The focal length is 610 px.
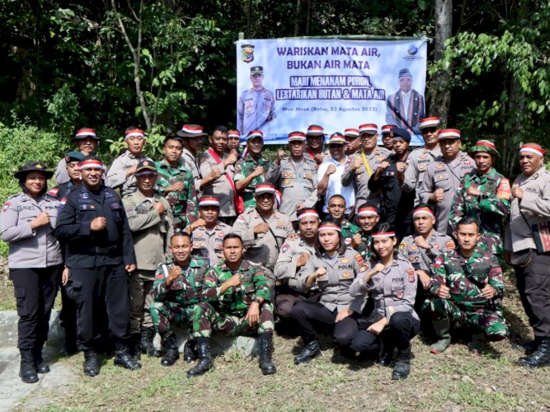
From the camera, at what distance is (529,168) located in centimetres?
572

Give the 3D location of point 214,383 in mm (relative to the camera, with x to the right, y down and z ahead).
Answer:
(-551, 1627, 5628)

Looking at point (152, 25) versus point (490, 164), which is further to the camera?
point (152, 25)

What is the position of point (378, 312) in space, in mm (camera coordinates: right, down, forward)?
(980, 1015, 5815)

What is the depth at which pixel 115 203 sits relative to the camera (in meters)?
5.83

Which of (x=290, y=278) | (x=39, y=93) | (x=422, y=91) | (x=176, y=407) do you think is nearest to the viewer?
(x=176, y=407)

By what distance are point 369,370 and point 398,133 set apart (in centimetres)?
266

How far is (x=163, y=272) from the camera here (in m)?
6.05

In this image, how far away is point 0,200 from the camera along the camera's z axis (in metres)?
10.1

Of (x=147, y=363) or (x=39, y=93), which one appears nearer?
(x=147, y=363)

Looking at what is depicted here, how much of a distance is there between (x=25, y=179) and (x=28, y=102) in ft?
22.3

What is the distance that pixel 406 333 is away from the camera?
5.53 metres

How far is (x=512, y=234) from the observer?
587cm

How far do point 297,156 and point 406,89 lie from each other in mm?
2476

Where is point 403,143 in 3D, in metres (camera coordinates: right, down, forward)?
(1.44, -0.70, 6.86)

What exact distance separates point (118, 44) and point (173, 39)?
10.2ft

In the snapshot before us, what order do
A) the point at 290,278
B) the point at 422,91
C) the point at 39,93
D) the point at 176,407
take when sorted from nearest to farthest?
the point at 176,407 → the point at 290,278 → the point at 422,91 → the point at 39,93

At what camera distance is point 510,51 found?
646cm

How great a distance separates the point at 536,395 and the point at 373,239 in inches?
76.1

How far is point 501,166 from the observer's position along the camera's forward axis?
9.93m

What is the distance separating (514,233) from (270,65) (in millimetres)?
4480

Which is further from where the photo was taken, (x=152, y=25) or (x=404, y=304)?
(x=152, y=25)

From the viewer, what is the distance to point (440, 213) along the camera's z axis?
6.53m
